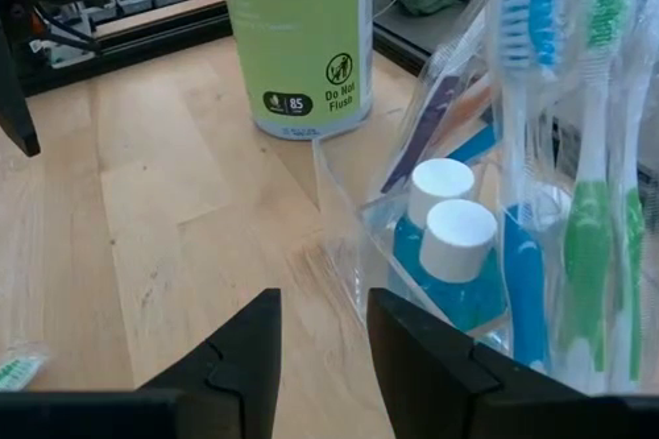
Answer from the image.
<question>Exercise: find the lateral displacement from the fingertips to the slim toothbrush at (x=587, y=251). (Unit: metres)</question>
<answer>Roughly 0.079 metres right.</answer>
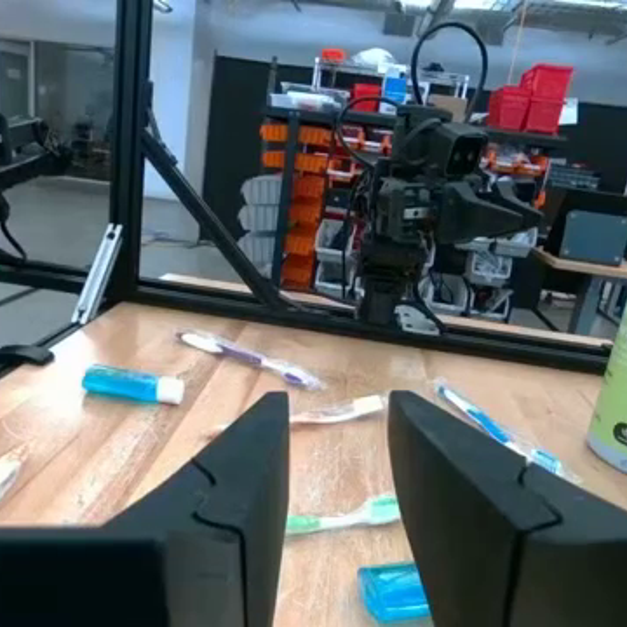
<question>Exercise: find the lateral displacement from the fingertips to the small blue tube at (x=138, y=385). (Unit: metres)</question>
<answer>Roughly 0.145 metres left.</answer>
